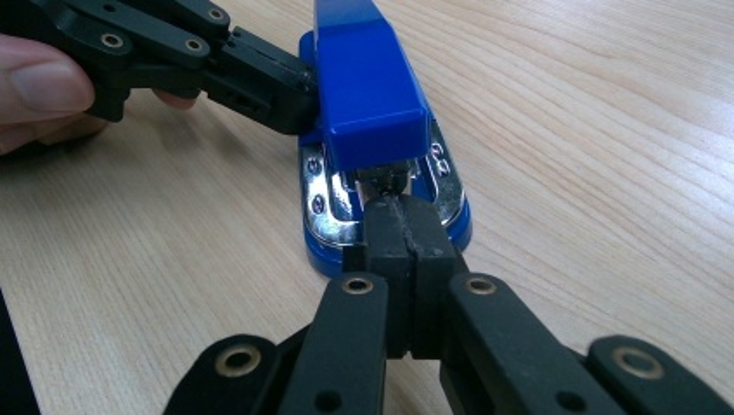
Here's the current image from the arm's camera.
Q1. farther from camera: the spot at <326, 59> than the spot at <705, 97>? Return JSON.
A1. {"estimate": false}

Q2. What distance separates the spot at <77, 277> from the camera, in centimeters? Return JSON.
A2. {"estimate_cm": 14.0}

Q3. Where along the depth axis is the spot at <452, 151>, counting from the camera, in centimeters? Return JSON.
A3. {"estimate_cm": 15.4}

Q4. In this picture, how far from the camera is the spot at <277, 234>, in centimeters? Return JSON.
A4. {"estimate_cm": 14.1}

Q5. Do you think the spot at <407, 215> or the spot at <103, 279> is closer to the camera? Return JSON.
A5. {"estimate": "spot at <407, 215>"}

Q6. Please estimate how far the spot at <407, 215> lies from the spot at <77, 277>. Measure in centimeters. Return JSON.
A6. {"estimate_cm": 13.1}

